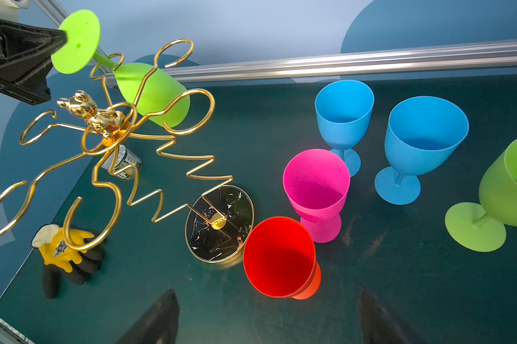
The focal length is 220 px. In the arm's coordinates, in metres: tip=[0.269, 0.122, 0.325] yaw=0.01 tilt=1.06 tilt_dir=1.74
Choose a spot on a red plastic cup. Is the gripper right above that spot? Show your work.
Red plastic cup: pixel (273, 259)
Spot straight below the gripper: (315, 316)
Gap right in the image ≈ -0.042 m
Gap up in the image ≈ 0.062 m
Image right, in the arm's axes = (cos(yaw), sin(yaw)) = (cos(0.01), sin(0.01)) = (1.000, 0.010)
Image up, in the arm's axes = (-sin(yaw), cos(yaw)) = (-0.010, 1.000)
Move = gap right * image right + gap up * image up = -0.042 * (1.000, 0.010) + 0.062 * (-0.010, 1.000) = (-0.043, 0.062) m
Target = tip + move = (0.269, 0.122) + (-0.043, 0.062) = (0.226, 0.184) m
Length of the move = sqrt((-0.043)^2 + 0.062^2) = 0.075 m
Lined up (within 0.02 m)? 0.075 >= 0.02, so no
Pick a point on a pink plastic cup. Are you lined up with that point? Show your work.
Pink plastic cup: pixel (317, 178)
Spot straight below the gripper: (315, 316)
Gap right in the image ≈ 0.034 m
Gap up in the image ≈ 0.165 m
Image right, in the arm's axes = (cos(yaw), sin(yaw)) = (cos(0.01), sin(0.01)) = (1.000, 0.010)
Image up, in the arm's axes = (-sin(yaw), cos(yaw)) = (-0.010, 1.000)
Move = gap right * image right + gap up * image up = 0.034 * (1.000, 0.010) + 0.165 * (-0.010, 1.000) = (0.032, 0.165) m
Target = tip + move = (0.269, 0.122) + (0.032, 0.165) = (0.301, 0.287) m
Length of the move = sqrt(0.032^2 + 0.165^2) = 0.168 m
Lined up (within 0.02 m)? 0.168 >= 0.02, so no
